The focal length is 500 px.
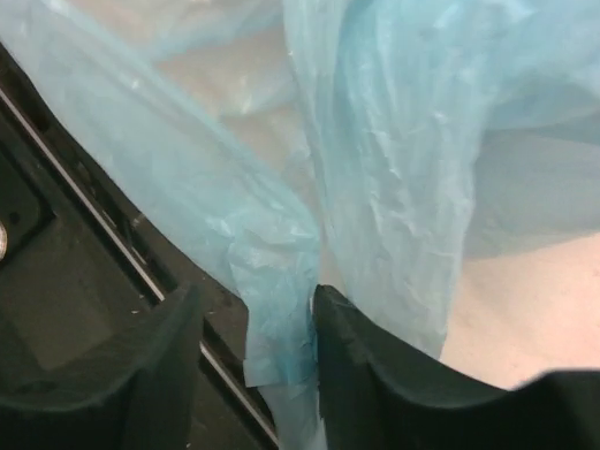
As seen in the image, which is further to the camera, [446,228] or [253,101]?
[253,101]

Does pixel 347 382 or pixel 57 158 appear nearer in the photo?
pixel 347 382

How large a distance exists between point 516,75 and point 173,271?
0.557ft

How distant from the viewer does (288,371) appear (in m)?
0.14

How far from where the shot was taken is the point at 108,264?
23.7cm

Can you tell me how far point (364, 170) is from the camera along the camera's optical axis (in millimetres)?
173

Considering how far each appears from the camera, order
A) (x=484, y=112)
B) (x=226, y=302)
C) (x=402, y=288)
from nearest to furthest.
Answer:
1. (x=402, y=288)
2. (x=484, y=112)
3. (x=226, y=302)

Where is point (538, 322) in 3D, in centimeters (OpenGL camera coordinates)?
(9.8, -4.1, -21.3)

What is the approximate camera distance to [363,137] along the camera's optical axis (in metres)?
0.17

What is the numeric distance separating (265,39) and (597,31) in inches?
5.37

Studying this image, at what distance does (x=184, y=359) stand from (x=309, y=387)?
0.144 ft

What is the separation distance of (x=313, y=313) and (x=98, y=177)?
0.17 meters

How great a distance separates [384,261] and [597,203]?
0.10m

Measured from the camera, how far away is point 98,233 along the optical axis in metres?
0.24

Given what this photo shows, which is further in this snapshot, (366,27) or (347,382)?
(366,27)

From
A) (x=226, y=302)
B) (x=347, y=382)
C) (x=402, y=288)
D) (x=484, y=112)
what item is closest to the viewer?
(x=347, y=382)

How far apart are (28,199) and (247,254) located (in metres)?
0.14

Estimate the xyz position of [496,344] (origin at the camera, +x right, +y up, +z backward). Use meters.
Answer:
(0.082, -0.050, -0.214)

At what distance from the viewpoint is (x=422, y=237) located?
17.1 cm

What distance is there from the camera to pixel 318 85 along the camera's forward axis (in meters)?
0.18

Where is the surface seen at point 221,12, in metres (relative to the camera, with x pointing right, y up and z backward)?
(-0.038, 0.101, -0.237)

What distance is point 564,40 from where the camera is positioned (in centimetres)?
20.0

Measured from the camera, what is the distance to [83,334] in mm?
234
